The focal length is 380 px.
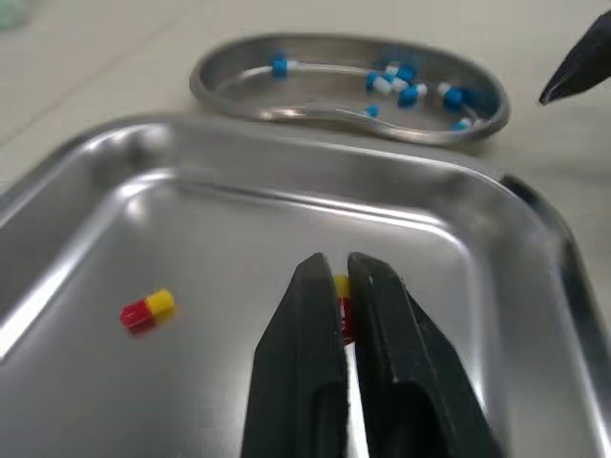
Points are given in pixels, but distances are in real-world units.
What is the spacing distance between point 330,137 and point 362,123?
2.0 centimetres

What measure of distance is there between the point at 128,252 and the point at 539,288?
0.161m

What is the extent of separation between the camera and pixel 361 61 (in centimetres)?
26.7

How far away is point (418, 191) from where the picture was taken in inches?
6.75

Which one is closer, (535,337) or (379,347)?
(379,347)

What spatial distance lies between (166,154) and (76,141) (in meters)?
0.039

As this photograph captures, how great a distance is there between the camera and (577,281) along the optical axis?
4.78 inches

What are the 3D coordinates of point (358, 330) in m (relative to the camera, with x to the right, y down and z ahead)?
(0.010, 0.021, 0.078)

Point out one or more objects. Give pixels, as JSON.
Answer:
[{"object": "blue-white dish", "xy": [229, 94]}]

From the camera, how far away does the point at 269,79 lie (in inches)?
10.28

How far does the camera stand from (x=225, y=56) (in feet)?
0.815

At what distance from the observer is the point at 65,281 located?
0.496ft

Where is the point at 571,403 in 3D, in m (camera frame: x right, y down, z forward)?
(0.071, 0.047, 0.101)

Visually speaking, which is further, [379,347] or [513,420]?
[513,420]

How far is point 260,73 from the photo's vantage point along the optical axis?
0.874 ft

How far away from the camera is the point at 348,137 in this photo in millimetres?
172

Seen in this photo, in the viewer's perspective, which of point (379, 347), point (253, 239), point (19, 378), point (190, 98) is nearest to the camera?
point (379, 347)

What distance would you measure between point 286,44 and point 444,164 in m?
0.169
